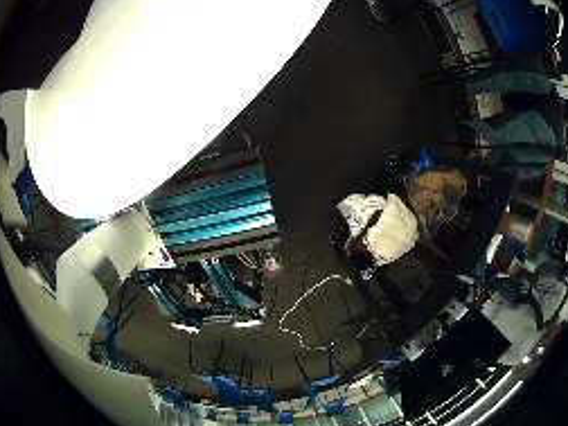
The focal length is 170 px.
- What is the distance between the camera and the point at [348, 185]? Measure in cm.
- 105.9 centimetres
- distance from camera to the point at [355, 222]? Measure in cm.
- 89.7 centimetres
- what is distance between the point at [420, 64] and the point at [273, 138]
Measure in cm.
- 139.3 centimetres
- What's the z-distance of the point at [273, 138] from the camera? Measure in cm.
- 88.5 centimetres
